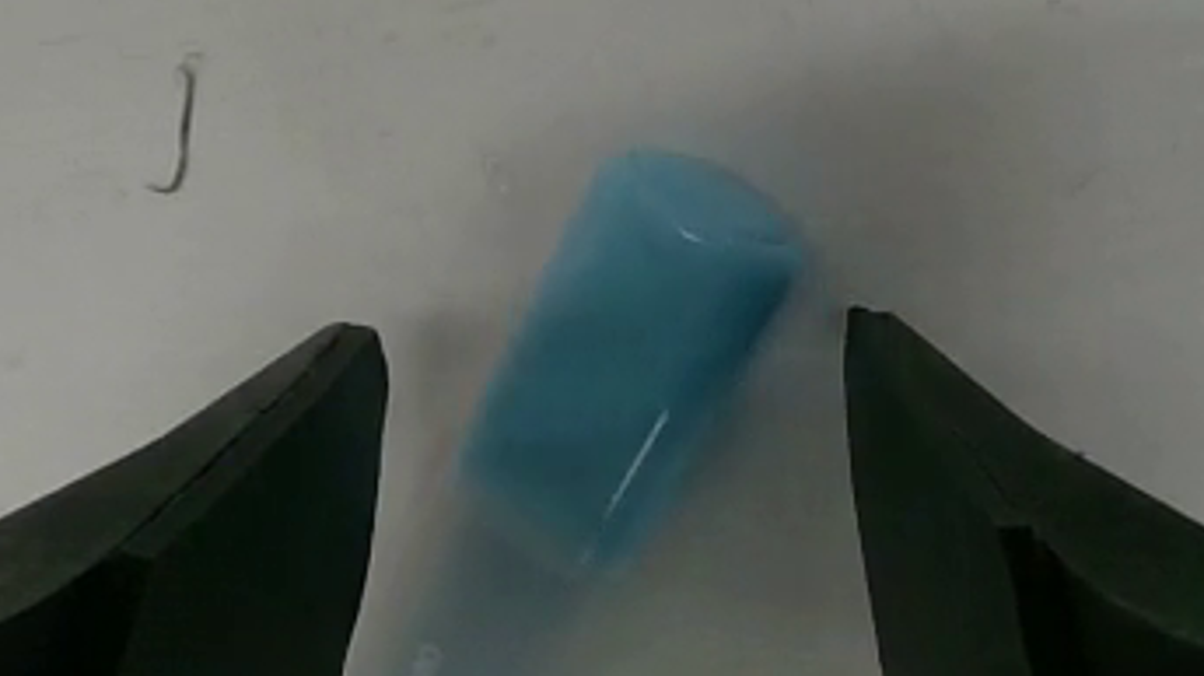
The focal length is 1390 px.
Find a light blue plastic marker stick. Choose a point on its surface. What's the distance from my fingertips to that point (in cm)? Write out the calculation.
Where the fingertips would meet: pixel (612, 347), depth ≈ 14.9 cm
Light blue plastic marker stick: pixel (666, 281), depth ≈ 15.3 cm
Ahead = object depth - fingertip depth = 15.3 - 14.9 = 0.4 cm
Right of the fingertips ≈ 0.6 cm
Down from the fingertips ≈ -0.7 cm
Straight-line distance = √(ahead² + right² + down²) = √(0.4² + 0.6² + (-0.7)²) = 1.0 cm
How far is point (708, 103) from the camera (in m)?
0.152
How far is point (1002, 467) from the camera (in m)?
0.098
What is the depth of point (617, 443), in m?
0.157
